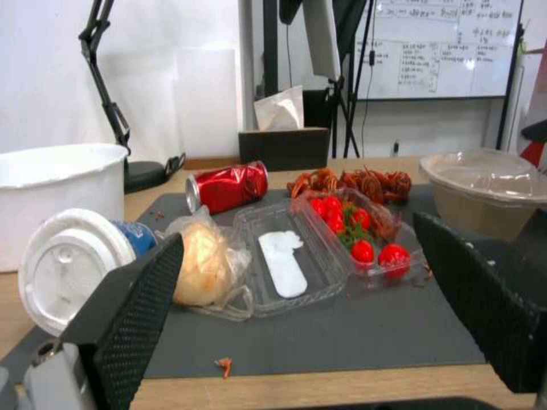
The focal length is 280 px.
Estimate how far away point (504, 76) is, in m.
2.51
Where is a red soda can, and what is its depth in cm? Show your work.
Pixel: (227, 188)
Opposite edges: (186, 197), (267, 180)
Apparent size = √((267 − 186)² + (197 − 180)²) = 83 px
True size ≈ 14.7 cm
Depth = focal length × true size ÷ apparent size = 280 × 14.7 ÷ 83 = 49.6 cm
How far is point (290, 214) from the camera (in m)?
0.45
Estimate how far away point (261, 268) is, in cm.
33.7
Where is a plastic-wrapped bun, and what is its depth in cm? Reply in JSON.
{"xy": [204, 281], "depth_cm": 26.9}
